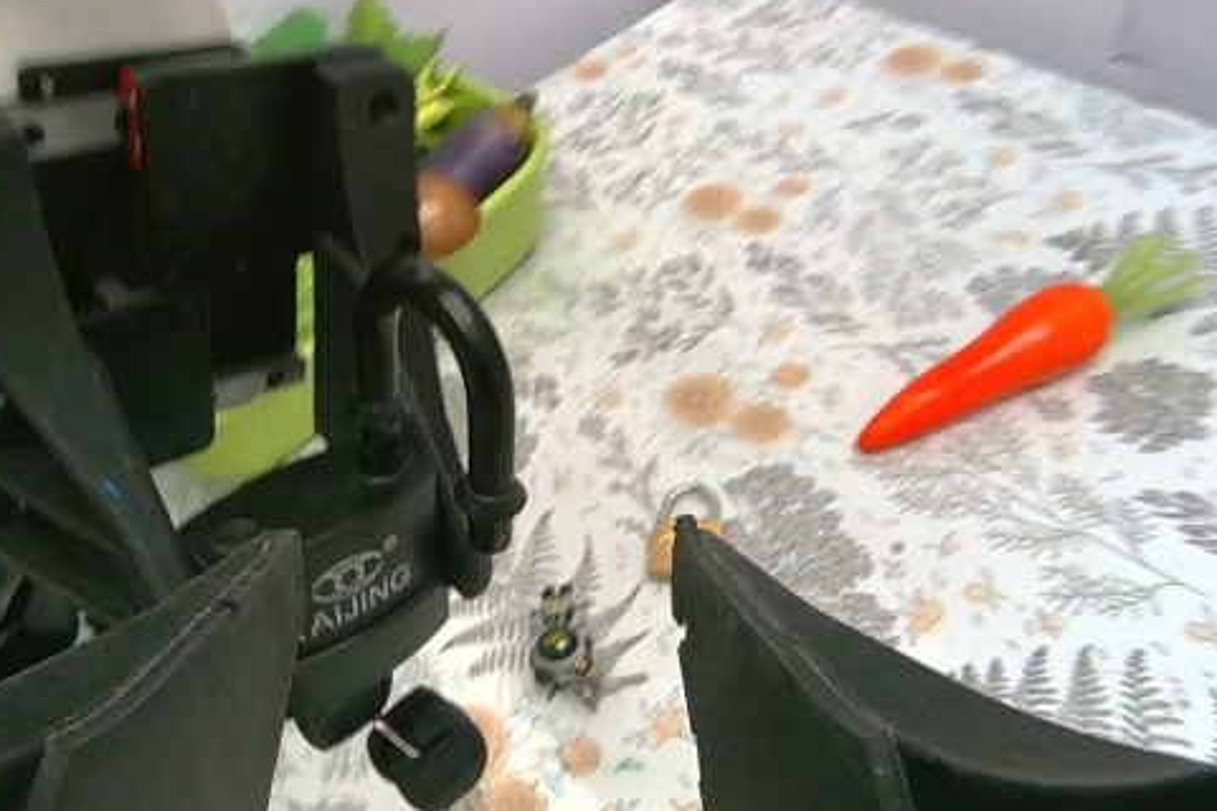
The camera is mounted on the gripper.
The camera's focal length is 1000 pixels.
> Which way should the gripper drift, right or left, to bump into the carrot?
right
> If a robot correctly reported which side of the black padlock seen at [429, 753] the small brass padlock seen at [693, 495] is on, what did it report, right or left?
right
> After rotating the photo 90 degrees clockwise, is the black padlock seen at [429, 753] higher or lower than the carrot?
higher
